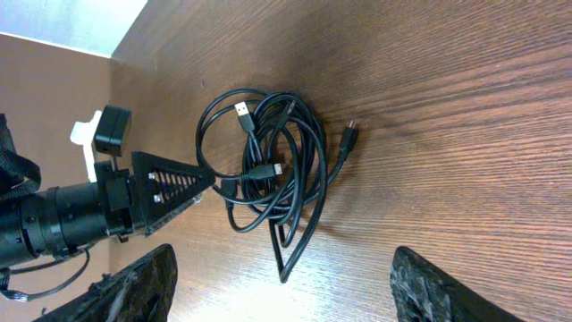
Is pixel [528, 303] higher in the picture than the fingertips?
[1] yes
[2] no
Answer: 2
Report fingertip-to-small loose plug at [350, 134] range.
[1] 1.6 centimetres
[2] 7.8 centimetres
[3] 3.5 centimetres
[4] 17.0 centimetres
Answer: 4
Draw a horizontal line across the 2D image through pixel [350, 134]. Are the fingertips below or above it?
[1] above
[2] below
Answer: 2
